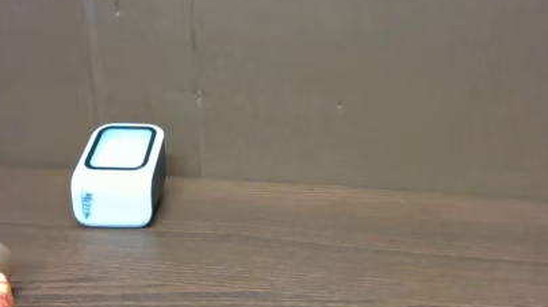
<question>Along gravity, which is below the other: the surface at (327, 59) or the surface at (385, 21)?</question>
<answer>surface at (327, 59)</answer>
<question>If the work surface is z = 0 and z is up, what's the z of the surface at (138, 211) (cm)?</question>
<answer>2.3</answer>
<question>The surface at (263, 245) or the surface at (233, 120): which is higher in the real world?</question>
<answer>surface at (233, 120)</answer>
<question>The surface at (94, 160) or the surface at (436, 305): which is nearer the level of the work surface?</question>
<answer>surface at (436, 305)</answer>
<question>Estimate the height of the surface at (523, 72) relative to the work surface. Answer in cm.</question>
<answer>17.2</answer>
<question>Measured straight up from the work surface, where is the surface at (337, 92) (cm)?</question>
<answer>13.3</answer>
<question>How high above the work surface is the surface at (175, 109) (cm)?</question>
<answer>9.7</answer>
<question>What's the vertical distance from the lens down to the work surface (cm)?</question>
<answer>25.6</answer>
